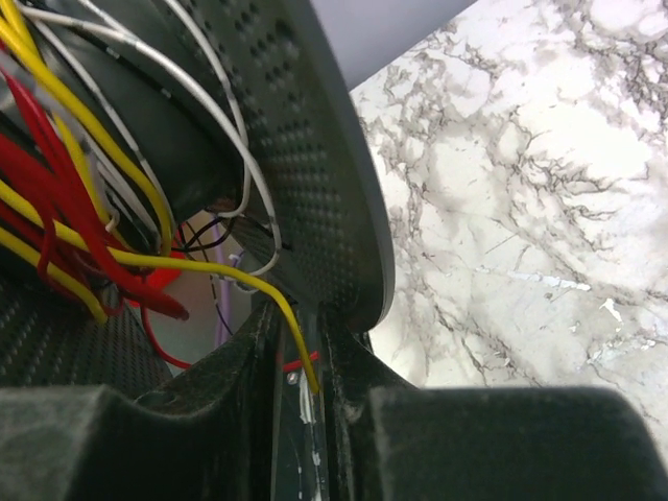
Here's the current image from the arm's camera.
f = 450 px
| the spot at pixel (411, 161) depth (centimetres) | 51.4 |
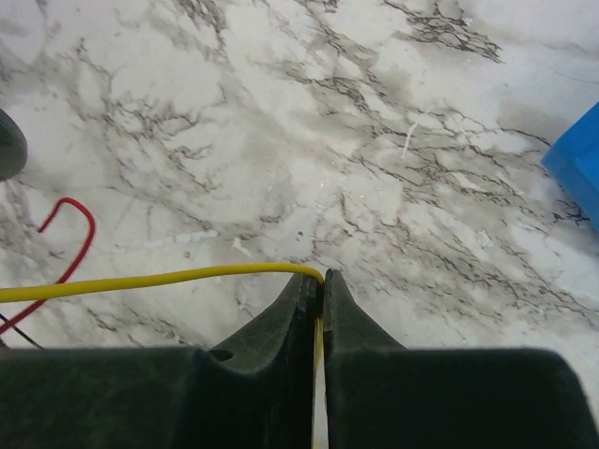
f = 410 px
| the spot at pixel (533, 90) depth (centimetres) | 24.0 |
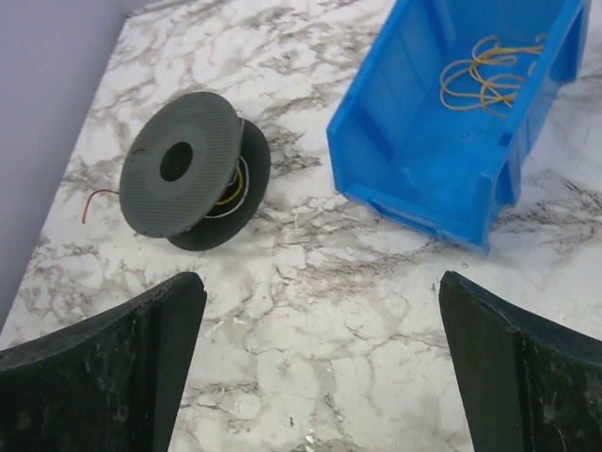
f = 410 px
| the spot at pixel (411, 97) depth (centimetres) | 42.4 |
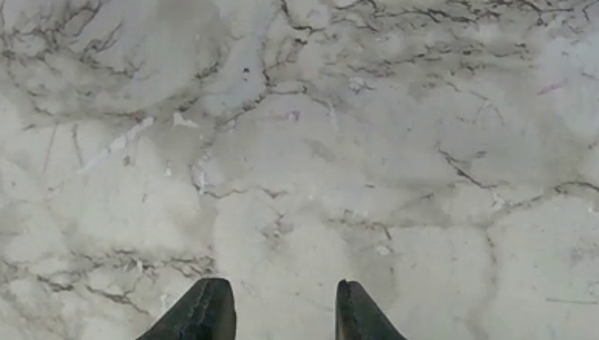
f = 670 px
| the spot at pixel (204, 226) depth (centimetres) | 32.3 |
